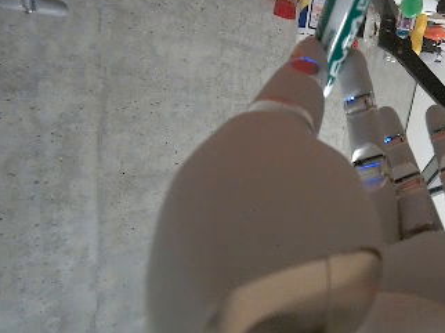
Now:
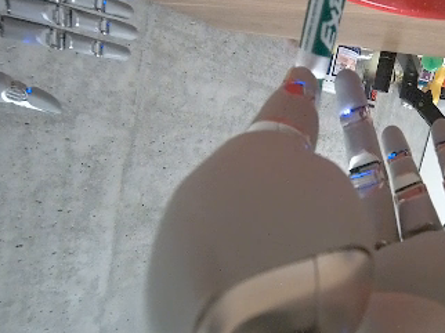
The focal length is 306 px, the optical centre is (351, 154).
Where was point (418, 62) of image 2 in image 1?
[395, 8]
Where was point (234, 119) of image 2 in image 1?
[210, 80]
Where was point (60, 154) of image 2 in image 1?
[26, 123]
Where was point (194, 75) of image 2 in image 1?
[161, 34]
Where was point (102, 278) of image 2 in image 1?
[92, 247]
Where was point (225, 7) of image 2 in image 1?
out of view
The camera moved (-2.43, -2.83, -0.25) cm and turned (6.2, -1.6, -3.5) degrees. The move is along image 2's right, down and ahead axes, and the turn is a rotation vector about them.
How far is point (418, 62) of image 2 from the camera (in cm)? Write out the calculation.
Same point in image 1: (395, 8)
Lens distortion: small, but non-square pixels can throw off triangulation
Estimated depth: about 83.1 cm
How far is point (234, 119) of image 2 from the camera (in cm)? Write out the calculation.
Same point in image 1: (210, 80)
Lens distortion: small, but non-square pixels can throw off triangulation
Estimated depth: about 100.8 cm
